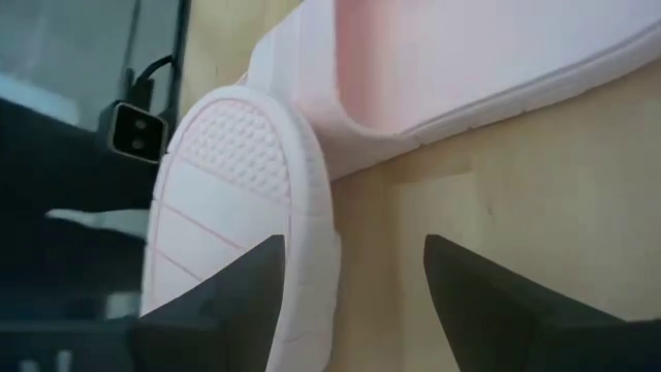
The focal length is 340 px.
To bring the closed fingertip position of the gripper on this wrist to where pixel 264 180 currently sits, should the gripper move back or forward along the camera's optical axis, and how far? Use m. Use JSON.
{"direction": "forward", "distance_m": 0.022}

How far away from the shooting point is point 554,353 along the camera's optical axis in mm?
55

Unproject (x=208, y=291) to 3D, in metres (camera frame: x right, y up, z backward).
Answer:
(-0.024, -0.021, -0.067)

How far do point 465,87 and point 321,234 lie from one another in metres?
0.095

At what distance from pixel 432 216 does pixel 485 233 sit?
26mm

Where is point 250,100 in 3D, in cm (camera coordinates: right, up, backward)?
(-3.3, 3.8, -14.5)

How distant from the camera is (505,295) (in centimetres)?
6.7

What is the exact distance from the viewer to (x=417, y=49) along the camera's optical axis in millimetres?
166

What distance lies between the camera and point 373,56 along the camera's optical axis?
0.559 feet

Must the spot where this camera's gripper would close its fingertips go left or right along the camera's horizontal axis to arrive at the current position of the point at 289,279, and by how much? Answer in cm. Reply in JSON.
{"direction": "left", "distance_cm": 2.3}

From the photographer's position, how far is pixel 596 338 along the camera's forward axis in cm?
4.8

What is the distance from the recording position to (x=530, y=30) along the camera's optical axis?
0.470ft

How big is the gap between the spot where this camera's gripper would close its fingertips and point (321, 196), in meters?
0.024

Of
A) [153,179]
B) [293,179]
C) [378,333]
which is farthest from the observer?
[153,179]

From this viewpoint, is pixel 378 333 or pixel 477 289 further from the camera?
pixel 378 333

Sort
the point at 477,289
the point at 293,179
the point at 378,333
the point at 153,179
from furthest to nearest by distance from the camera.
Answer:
the point at 153,179 → the point at 378,333 → the point at 293,179 → the point at 477,289

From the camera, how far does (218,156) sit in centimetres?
14.9

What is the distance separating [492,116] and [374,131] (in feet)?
0.186

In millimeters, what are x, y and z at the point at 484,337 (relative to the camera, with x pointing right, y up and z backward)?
(35, -33, -74)

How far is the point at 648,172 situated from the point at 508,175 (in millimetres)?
49

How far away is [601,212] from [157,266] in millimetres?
198

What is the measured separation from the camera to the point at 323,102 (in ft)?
0.473

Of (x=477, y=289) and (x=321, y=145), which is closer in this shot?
(x=477, y=289)

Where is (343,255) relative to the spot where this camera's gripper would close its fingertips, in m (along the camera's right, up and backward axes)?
(-0.002, -0.020, -0.079)

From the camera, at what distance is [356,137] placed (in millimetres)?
149

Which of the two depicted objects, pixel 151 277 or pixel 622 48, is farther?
pixel 151 277
